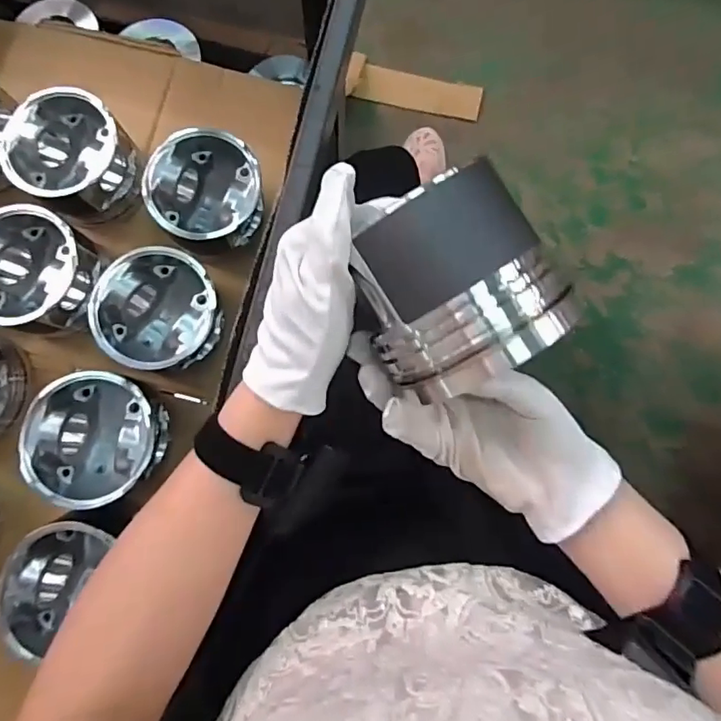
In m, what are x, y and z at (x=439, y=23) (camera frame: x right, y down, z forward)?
(0.220, -0.950, 1.376)

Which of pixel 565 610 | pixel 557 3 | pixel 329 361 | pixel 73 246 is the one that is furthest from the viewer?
pixel 557 3

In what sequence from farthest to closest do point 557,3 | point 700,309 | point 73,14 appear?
point 557,3 → point 700,309 → point 73,14

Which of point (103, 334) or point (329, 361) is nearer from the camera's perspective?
point (329, 361)

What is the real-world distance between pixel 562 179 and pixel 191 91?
933 millimetres

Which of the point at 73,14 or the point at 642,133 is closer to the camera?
the point at 73,14

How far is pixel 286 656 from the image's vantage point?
346 mm

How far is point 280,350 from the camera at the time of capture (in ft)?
0.96

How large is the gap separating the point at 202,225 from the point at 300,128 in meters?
0.17

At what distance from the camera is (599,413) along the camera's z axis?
128.0 centimetres

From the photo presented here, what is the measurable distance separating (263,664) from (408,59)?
4.963 ft

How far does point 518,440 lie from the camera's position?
0.34m

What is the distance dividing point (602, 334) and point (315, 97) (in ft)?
3.24

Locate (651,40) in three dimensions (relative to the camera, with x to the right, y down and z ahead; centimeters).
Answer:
(68.9, -76.6, 120.7)

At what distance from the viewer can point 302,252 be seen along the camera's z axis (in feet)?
0.89

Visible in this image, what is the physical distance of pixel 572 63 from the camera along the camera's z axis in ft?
4.26

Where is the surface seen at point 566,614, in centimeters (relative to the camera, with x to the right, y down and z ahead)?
(12.6, 15.4, 36.5)

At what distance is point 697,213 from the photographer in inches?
44.45

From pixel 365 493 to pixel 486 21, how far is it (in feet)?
4.71

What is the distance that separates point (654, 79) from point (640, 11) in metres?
0.19

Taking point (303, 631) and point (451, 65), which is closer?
point (303, 631)

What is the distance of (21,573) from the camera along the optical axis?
0.45 meters

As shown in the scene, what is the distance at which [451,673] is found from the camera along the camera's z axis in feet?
0.86
